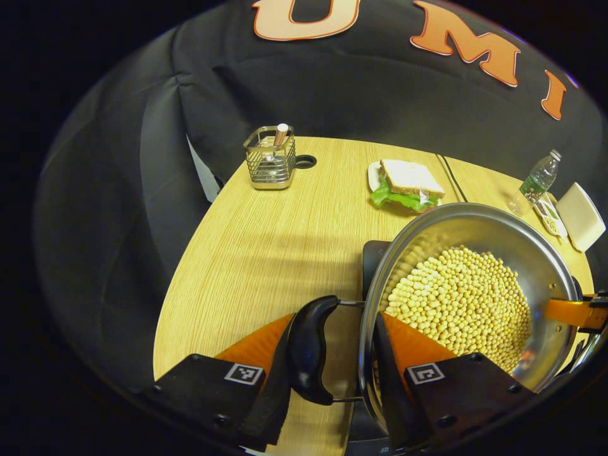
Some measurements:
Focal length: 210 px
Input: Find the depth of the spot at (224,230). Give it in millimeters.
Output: about 293 mm
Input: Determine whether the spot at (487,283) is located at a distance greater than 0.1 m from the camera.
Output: yes
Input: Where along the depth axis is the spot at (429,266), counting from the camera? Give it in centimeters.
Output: about 17.3 cm
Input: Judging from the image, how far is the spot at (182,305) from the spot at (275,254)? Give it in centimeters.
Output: about 15.3 cm
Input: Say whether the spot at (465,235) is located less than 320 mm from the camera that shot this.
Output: yes
